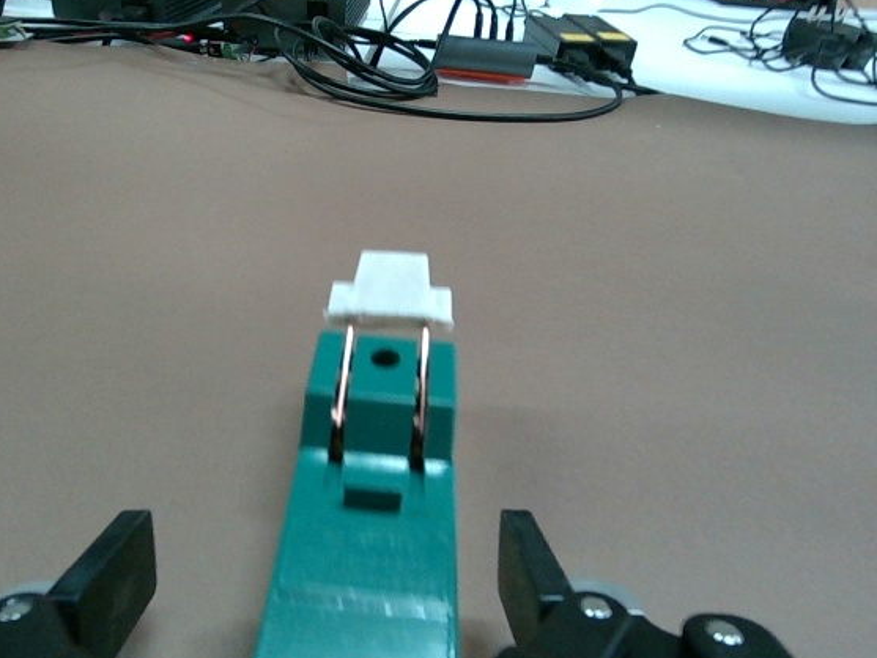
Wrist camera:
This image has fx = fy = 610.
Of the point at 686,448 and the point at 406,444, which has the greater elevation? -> The point at 406,444.
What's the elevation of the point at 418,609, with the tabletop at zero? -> Around 0.031 meters.
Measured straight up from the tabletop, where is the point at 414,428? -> Around 0.038 meters.
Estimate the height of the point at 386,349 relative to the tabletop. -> Around 0.047 meters.
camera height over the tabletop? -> Around 0.162 meters.
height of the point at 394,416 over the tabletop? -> Around 0.043 meters.
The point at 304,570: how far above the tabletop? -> Around 0.031 meters.
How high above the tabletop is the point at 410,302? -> Around 0.053 meters.
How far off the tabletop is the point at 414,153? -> Around 0.000 meters.
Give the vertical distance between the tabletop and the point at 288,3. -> Around 0.041 meters.
